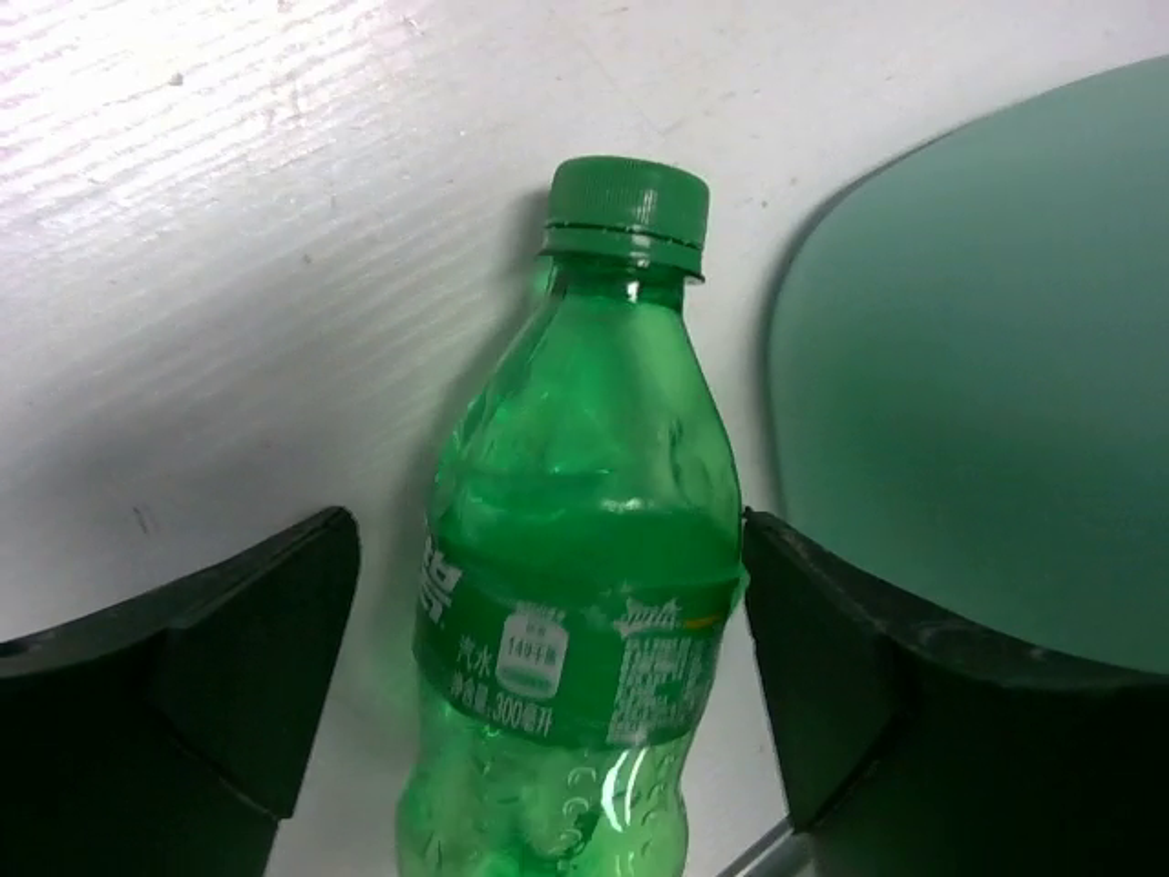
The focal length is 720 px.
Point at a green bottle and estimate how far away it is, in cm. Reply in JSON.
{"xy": [581, 549], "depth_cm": 11.5}
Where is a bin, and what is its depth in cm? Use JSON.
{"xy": [968, 366], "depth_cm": 12.7}
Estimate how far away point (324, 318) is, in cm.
13.7
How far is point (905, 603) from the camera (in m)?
0.093
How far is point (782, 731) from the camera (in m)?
0.120
